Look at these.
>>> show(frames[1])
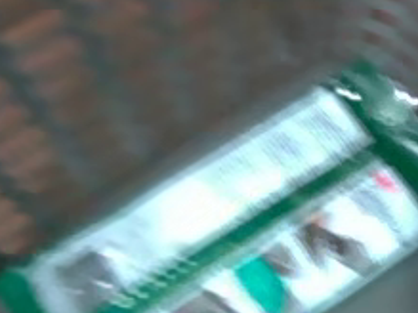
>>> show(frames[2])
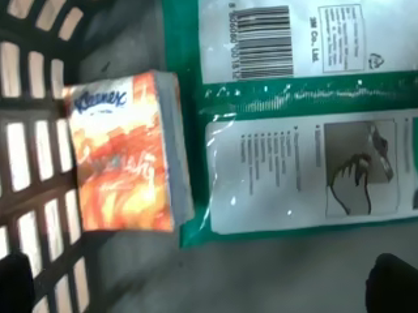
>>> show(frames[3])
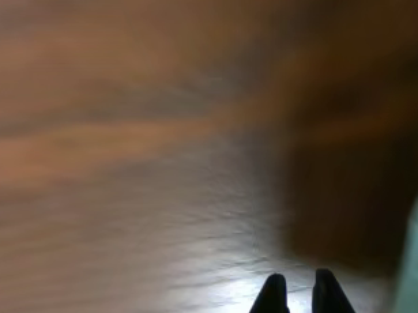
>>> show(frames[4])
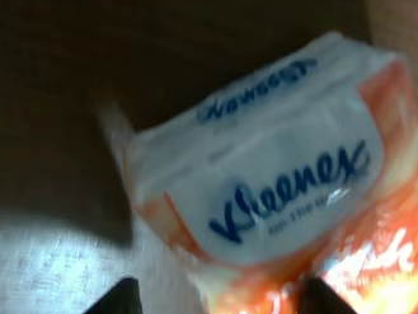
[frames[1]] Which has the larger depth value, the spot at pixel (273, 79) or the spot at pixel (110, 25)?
spot at pixel (273, 79)
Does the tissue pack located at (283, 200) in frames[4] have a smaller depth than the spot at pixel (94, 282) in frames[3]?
Yes.
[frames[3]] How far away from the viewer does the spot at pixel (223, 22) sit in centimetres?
11.5
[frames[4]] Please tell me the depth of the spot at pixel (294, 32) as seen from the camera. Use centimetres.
9.3
